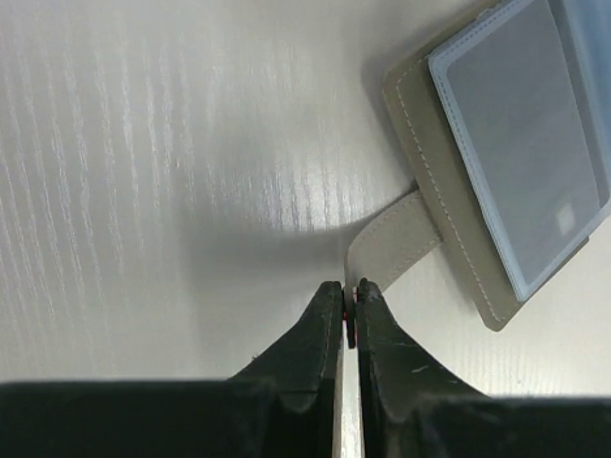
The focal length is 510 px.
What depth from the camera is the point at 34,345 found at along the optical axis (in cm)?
13.3

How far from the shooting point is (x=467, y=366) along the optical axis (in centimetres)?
19.5

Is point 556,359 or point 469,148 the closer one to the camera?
point 469,148

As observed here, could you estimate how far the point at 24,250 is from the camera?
12.7 centimetres

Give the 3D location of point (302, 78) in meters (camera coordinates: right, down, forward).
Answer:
(-0.001, -0.041, 0.141)

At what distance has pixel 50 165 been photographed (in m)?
0.12

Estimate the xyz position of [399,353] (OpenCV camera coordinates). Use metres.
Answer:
(0.017, 0.022, 0.090)

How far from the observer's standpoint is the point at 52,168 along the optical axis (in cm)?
12.4

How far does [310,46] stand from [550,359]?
169mm

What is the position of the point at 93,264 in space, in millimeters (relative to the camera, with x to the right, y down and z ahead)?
(-54, 9, 133)

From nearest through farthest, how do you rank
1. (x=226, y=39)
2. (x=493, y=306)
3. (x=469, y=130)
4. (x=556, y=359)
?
1. (x=226, y=39)
2. (x=469, y=130)
3. (x=493, y=306)
4. (x=556, y=359)

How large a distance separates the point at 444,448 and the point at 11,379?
0.439 ft

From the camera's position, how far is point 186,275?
0.14 m

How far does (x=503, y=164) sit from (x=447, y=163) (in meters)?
0.02

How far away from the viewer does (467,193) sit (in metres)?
0.16

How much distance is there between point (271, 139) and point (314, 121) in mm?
14

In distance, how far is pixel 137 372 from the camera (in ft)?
0.48

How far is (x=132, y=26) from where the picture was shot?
12.2 cm

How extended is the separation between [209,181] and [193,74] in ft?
0.09

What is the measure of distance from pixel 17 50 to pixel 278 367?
90 millimetres

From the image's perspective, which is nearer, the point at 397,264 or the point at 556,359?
the point at 397,264

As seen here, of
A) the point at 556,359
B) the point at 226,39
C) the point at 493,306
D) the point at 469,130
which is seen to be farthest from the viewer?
the point at 556,359

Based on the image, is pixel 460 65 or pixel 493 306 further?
pixel 493 306
